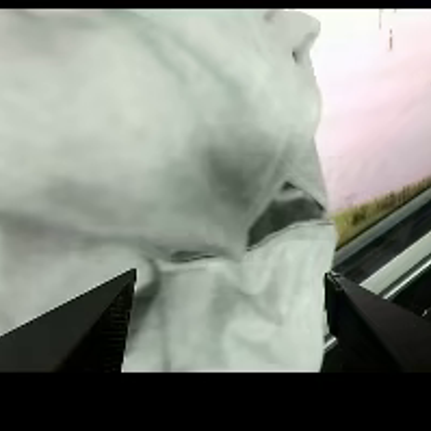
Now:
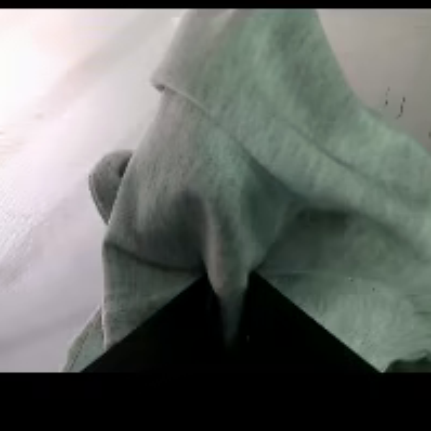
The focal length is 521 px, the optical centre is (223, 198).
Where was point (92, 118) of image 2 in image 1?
out of view
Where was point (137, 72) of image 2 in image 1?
out of view
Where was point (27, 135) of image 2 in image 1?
out of view
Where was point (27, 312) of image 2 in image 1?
out of view
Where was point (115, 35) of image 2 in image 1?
out of view
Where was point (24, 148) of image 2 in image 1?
out of view
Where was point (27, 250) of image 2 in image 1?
out of view
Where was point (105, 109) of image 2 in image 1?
out of view
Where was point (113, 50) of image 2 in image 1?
out of view
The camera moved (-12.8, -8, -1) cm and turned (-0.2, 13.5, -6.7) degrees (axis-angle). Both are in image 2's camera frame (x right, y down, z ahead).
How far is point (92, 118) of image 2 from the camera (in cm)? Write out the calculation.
Match in image 1: out of view, so can't triangulate
Depth by eye ≈ 19.4 cm
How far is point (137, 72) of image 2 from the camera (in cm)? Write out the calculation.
Match in image 1: out of view, so can't triangulate
Depth by eye ≈ 20.3 cm
